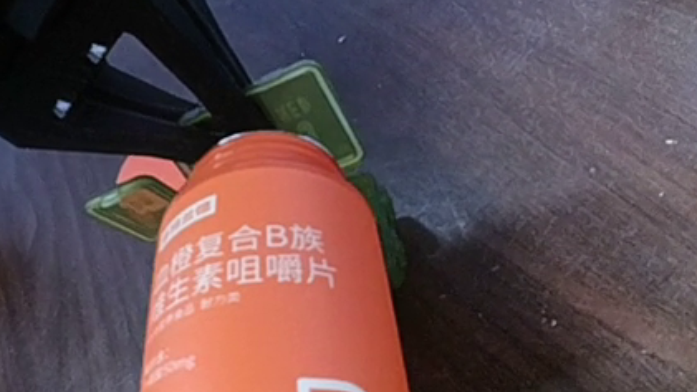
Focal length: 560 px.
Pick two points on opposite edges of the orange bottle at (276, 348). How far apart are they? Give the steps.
True size ≈ 4.5 cm
Edges: (144, 348), (401, 348)
Size in the image = 401 - 144 = 257 px
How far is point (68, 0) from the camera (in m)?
0.13
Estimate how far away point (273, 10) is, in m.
0.32
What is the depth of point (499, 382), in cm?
13.6
